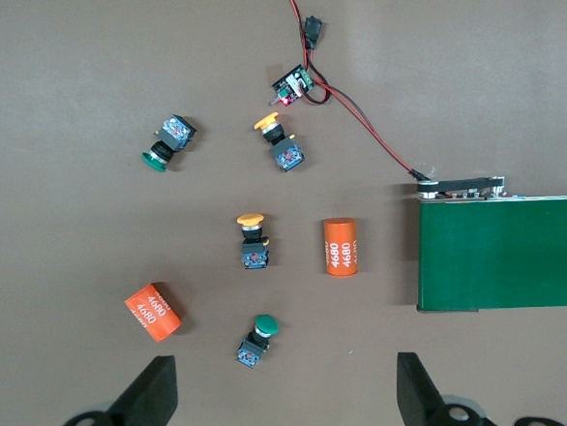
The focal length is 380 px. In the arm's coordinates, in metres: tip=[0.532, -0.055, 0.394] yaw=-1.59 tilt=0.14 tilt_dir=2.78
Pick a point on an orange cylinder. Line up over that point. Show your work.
Orange cylinder: at (341, 230)
Where the gripper would land: (318, 203)
Error right in the picture ≈ 0.033 m
Error up in the picture ≈ -0.031 m
Picture right, in the arm's axes = (cos(yaw), sin(yaw)) = (cos(-1.59), sin(-1.59)) = (-0.019, -1.000)
Picture up, in the arm's axes = (-sin(yaw), cos(yaw)) = (1.000, -0.019)
Move = error right × picture right + error up × picture up = 0.033 × (-0.019, -1.000) + (-0.031) × (1.000, -0.019) = (-0.032, -0.032) m
New position = tip + move = (0.532, -0.055) + (-0.032, -0.032) = (0.500, -0.087) m
Distance to move = √((-0.032)² + (-0.032)²) = 0.045 m
Lined up before moving (within 0.02 m)? 0.045 ≥ 0.02, so no
